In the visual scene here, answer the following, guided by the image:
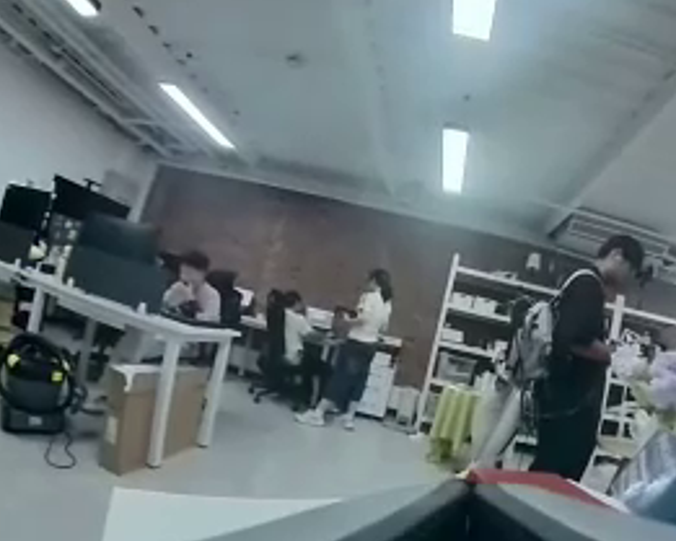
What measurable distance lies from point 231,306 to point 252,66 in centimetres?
208.5

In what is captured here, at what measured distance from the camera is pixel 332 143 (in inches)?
176.77

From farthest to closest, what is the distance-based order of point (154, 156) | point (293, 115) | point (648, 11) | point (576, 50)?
point (154, 156), point (293, 115), point (576, 50), point (648, 11)

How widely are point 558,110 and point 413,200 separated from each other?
7.485ft

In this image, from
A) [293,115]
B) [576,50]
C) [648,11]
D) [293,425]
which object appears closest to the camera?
[648,11]

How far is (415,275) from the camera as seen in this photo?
14.919ft

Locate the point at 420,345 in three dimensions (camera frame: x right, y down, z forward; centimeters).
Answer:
(92.8, 86.9, 439.0)

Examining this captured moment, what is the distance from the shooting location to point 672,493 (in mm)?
121

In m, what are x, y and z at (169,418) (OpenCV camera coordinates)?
(-0.953, 0.783, 2.116)

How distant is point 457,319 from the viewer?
14.023 ft

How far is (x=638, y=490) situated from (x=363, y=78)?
123.01 inches

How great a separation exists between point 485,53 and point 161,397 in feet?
9.200

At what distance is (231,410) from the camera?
339.2 centimetres

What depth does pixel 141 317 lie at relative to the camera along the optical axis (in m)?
2.054

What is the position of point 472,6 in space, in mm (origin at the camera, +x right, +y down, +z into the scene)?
(544, -1239, 1559)

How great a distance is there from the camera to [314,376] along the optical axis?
14.091 feet

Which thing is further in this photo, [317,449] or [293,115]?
[293,115]

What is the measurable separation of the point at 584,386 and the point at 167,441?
217.5cm

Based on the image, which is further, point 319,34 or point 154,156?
point 154,156

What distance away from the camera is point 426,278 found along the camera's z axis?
14.823ft

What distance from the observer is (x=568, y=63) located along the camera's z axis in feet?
6.766

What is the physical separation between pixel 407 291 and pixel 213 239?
2.565 meters

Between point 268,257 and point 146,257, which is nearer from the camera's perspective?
point 146,257
